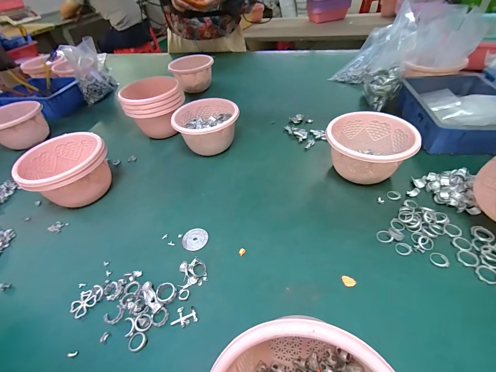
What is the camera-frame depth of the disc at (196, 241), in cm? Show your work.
Edges: (181, 239), (208, 239)
Actual size parallel to the image plane ≈ 4.5 cm
Apparent size = 208 - 181 = 27 px
Focal length ≈ 240 px
Distance = focal length × actual size / apparent size = 240 × 4.5 / 27 = 40.0 cm
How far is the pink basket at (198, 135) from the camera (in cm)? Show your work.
Edges: (171, 116), (238, 116)
Actual size parallel to the image plane ≈ 16.3 cm
Apparent size = 238 - 171 = 67 px
Distance = focal length × actual size / apparent size = 240 × 16.3 / 67 = 58.4 cm
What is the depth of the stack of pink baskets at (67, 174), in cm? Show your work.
Edges: (11, 169), (110, 170)
Actual size parallel to the image plane ≈ 20.0 cm
Apparent size = √((110 - 11)² + (170 - 169)²) = 99 px
Distance = focal length × actual size / apparent size = 240 × 20.0 / 99 = 48.5 cm
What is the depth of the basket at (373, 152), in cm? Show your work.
Edges: (326, 140), (421, 140)
Actual size parallel to the image plane ≈ 18.2 cm
Apparent size = 421 - 326 = 95 px
Distance = focal length × actual size / apparent size = 240 × 18.2 / 95 = 46.0 cm
